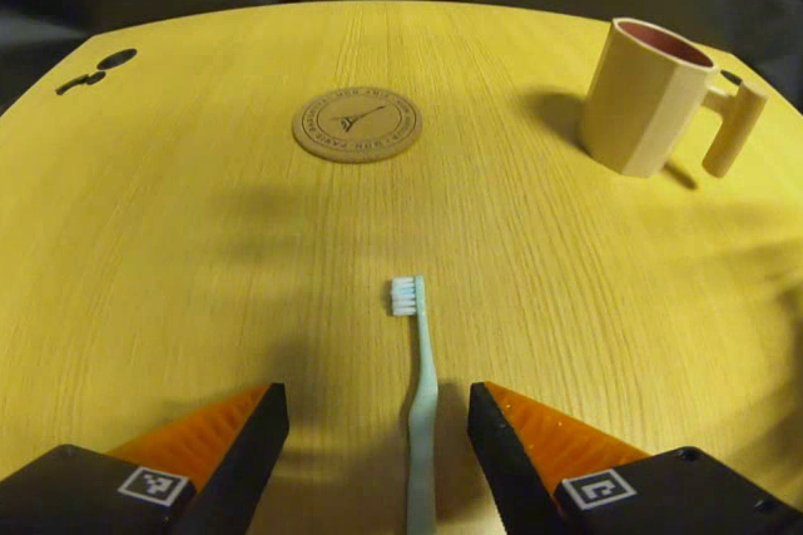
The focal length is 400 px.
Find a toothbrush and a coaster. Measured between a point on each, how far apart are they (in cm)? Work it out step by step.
Toothbrush: pixel (409, 295), depth ~ 19.1 cm
Coaster: pixel (358, 125), depth ~ 28.0 cm
Gap across the image ~ 12.1 cm
Depth gap = 28.0 - 19.1 = 8.9 cm
Straight-line distance = sqrt(gap across the image**2 + depth gap**2) = sqrt(12.1**2 + 8.9**2) = 15.0 cm
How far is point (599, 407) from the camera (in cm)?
15.2
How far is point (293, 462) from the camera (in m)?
0.140
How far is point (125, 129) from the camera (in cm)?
28.3
